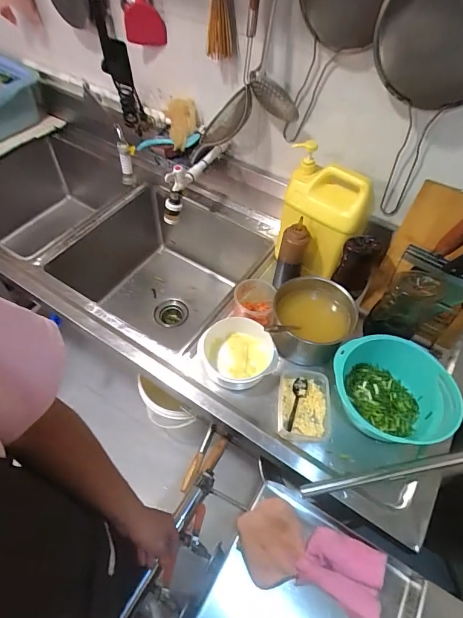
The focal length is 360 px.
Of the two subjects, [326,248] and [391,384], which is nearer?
[391,384]

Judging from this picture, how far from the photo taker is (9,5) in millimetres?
1163

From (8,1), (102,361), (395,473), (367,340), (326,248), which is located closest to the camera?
(395,473)

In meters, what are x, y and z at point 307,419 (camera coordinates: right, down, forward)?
(0.154, 0.222, 0.728)

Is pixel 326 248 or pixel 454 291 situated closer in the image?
pixel 454 291

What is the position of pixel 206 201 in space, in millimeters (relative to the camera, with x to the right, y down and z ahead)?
(-82, -350, 1178)

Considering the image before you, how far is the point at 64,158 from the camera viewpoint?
1385 millimetres

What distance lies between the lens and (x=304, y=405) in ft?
2.43

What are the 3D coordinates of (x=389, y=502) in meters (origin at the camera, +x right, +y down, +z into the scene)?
(0.286, 0.351, 0.654)

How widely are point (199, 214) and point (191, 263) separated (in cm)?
24.1

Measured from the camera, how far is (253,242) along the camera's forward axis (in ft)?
3.65

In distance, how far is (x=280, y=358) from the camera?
2.666 feet

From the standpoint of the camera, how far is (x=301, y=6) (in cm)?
64.0

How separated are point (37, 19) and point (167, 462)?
1.57m

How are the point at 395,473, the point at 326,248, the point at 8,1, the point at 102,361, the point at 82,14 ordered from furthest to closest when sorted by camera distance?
the point at 102,361, the point at 8,1, the point at 82,14, the point at 326,248, the point at 395,473

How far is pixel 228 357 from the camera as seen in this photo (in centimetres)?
80.7

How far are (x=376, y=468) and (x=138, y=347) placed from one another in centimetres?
54.5

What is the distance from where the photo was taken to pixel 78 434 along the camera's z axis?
1.544 ft

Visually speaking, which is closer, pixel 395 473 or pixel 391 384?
pixel 395 473

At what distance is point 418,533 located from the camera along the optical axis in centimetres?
62.0

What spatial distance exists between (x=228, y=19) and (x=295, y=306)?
0.75 metres

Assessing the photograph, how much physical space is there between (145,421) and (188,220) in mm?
839

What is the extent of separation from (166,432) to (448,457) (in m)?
1.07
